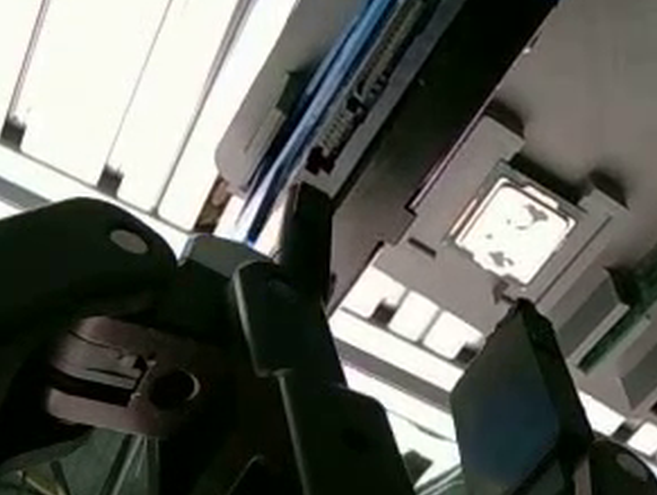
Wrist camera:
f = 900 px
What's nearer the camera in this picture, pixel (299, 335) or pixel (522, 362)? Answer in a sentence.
That would be pixel (299, 335).
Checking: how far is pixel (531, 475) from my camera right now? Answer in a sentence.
That's 128 mm.
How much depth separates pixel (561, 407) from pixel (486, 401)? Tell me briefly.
About 20 mm further away.
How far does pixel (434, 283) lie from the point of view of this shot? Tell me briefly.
Depth: 348 mm.
